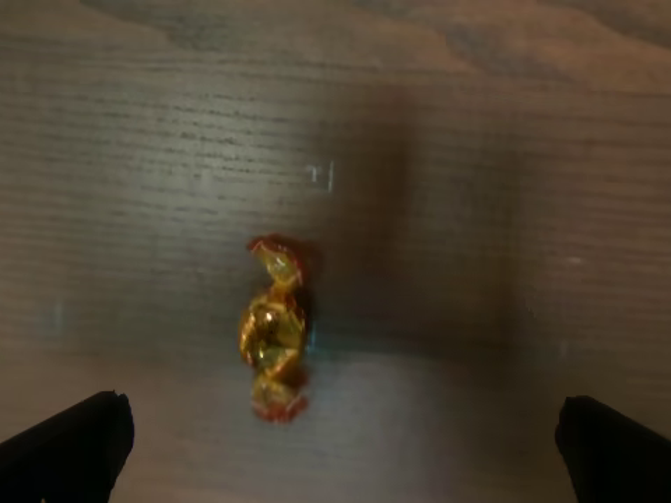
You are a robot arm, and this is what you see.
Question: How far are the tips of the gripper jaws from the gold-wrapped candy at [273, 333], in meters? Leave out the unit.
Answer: 0.039

